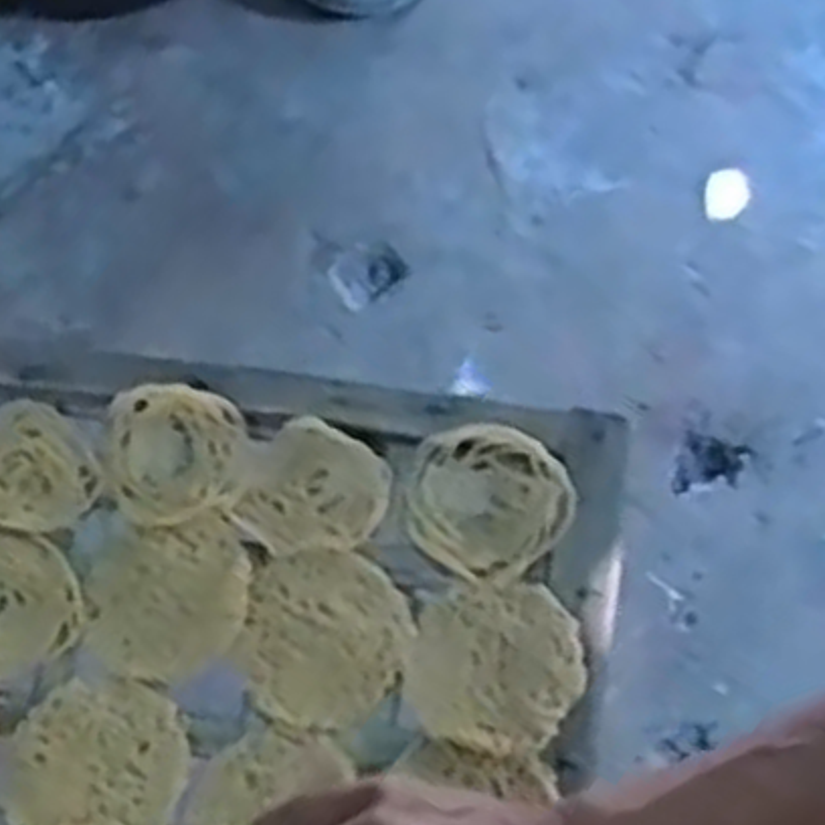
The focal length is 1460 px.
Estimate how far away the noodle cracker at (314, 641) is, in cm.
59.0
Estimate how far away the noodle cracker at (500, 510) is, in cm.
60.8
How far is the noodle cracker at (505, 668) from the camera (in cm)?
58.5
